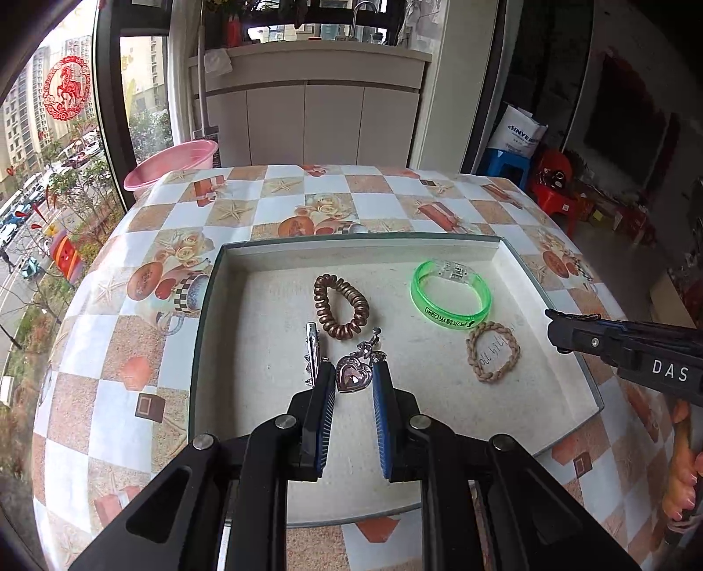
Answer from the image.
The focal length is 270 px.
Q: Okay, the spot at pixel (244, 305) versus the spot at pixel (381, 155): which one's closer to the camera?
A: the spot at pixel (244, 305)
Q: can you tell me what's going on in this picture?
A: a black gripper is reaching over a shallow tray of small accessories on a table by a window, with another gripper held by a hand on the right.
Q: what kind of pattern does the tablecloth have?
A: checkered squares with flowers and starfish
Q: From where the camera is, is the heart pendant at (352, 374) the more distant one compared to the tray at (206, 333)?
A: no
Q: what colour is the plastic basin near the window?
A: pink
